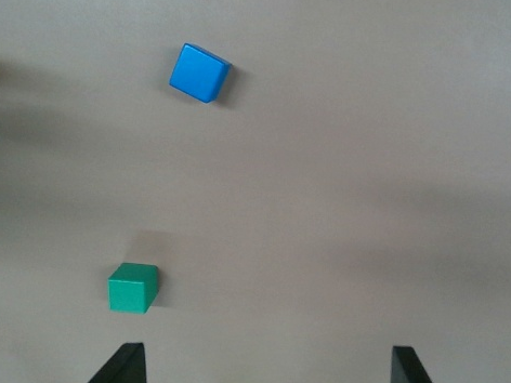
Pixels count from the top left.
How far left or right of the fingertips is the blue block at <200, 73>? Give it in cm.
9.7 centimetres to the left
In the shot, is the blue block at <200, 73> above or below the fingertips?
above
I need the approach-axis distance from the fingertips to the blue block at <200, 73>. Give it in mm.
326 millimetres
